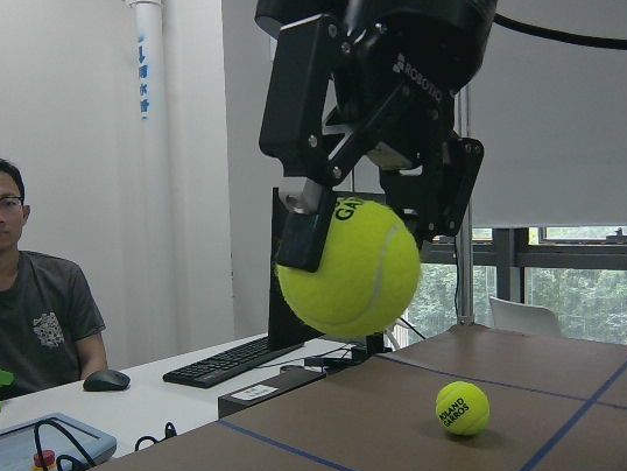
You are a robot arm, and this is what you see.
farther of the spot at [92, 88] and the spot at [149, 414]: the spot at [92, 88]
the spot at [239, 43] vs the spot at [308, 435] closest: the spot at [308, 435]
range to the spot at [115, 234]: 264.1 cm
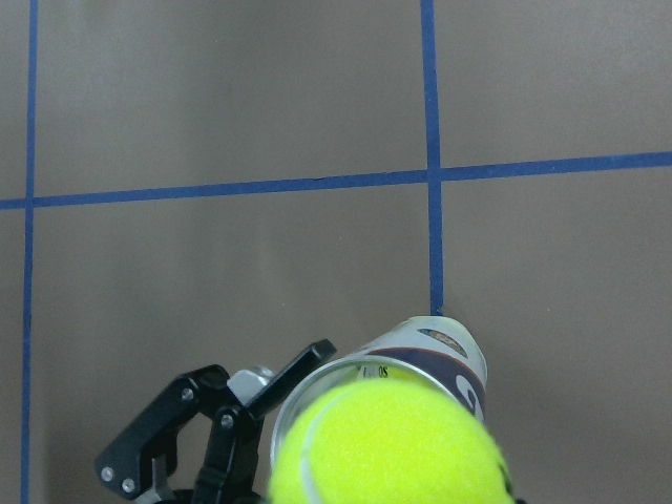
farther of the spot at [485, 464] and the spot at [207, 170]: the spot at [207, 170]
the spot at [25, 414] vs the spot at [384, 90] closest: the spot at [384, 90]
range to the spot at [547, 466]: 34.5 cm
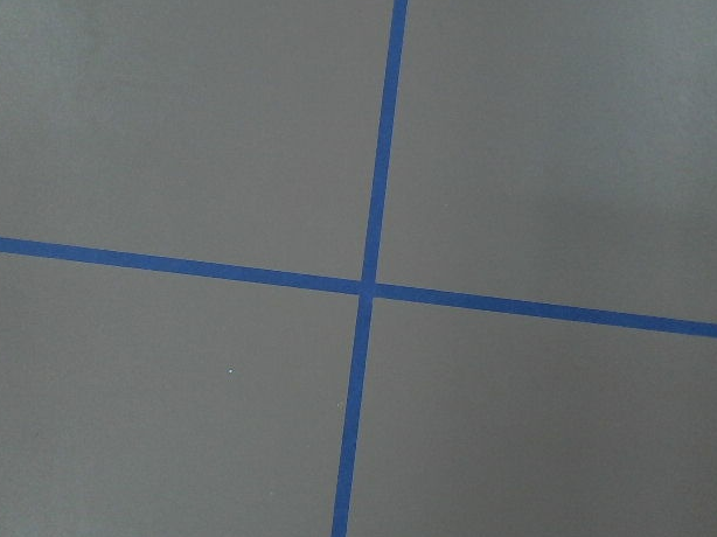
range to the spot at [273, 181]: 38.3 cm
